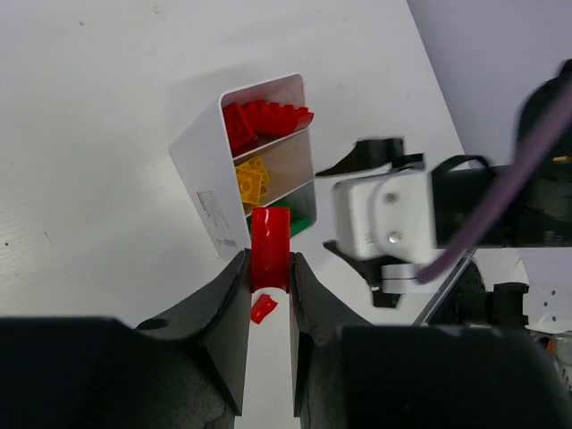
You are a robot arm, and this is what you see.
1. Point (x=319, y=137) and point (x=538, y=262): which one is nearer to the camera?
point (x=319, y=137)
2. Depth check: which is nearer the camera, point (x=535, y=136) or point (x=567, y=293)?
point (x=535, y=136)
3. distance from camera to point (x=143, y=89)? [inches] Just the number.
14.3
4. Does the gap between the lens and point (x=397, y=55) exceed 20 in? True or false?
True
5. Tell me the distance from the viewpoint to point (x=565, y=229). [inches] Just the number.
7.8
